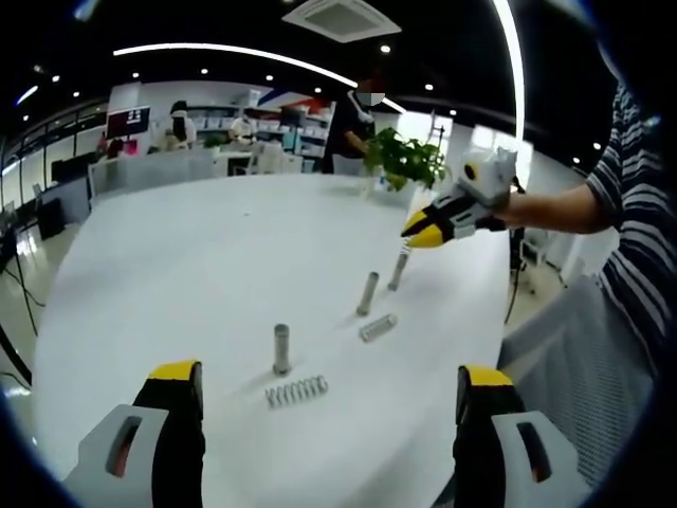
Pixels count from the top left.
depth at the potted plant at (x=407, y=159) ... 79.9 cm.
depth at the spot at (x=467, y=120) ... 340.5 cm.
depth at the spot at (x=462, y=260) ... 49.7 cm.
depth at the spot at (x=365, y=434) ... 14.2 cm.
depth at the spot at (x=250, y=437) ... 12.4 cm.
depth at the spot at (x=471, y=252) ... 57.4 cm.
